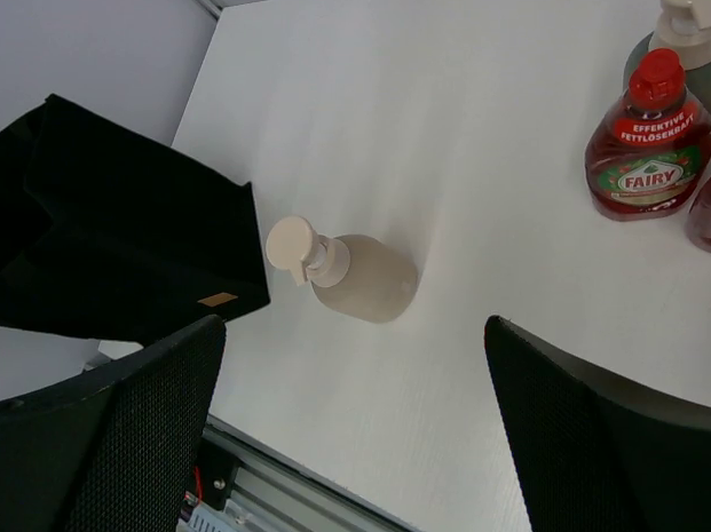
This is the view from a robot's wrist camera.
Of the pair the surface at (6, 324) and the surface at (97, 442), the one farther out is the surface at (6, 324).
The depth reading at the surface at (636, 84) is 27.9 cm.
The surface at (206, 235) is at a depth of 59.2 cm.
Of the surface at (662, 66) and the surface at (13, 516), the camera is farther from the surface at (662, 66).
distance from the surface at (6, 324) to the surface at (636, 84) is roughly 68.7 cm
